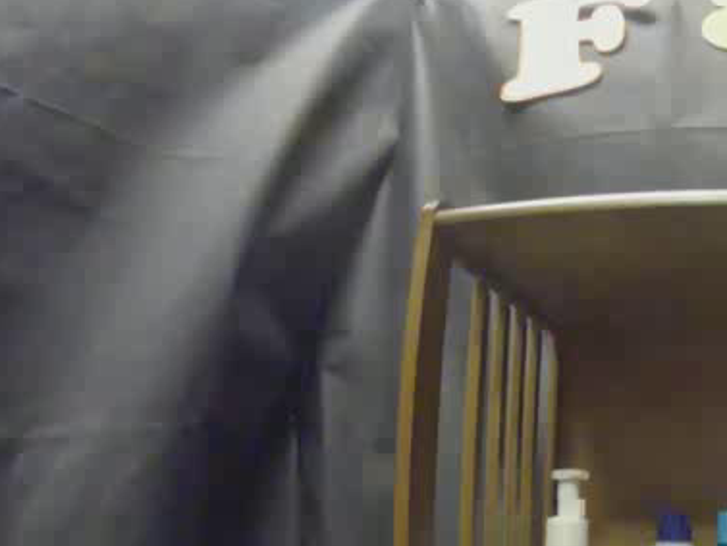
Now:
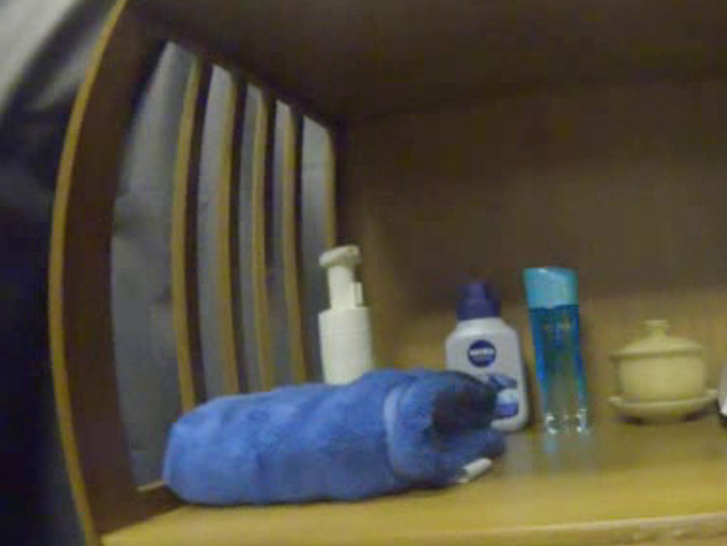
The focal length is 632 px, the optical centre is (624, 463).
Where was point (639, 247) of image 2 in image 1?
out of view
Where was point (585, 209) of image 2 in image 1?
out of view
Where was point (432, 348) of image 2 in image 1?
out of view
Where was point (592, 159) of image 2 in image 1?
out of view
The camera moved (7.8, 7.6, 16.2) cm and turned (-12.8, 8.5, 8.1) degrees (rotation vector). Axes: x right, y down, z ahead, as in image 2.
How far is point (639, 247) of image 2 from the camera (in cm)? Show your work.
Same point in image 1: out of view, so can't triangulate
Depth ≈ 56.7 cm
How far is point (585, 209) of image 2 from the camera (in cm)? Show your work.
Same point in image 1: out of view, so can't triangulate
Depth ≈ 56.0 cm
